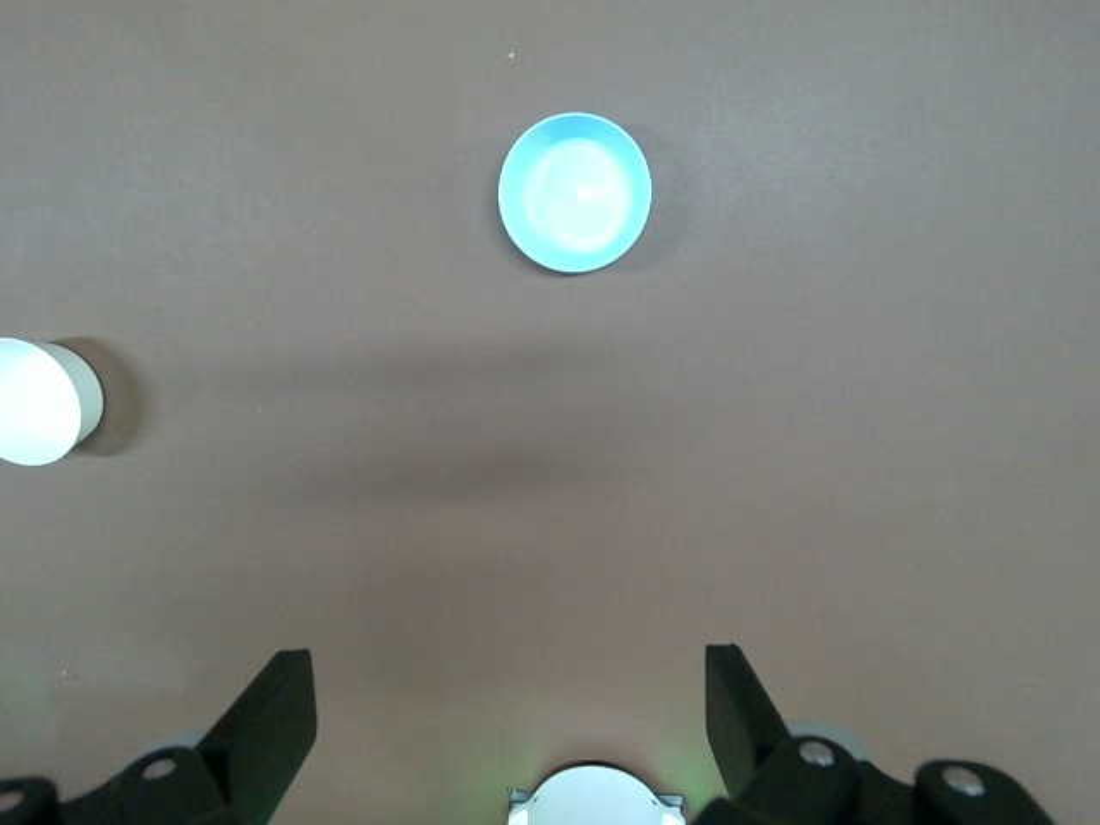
the blue bowl - width (mm): 123
the blue bowl depth from viewpoint (mm): 555
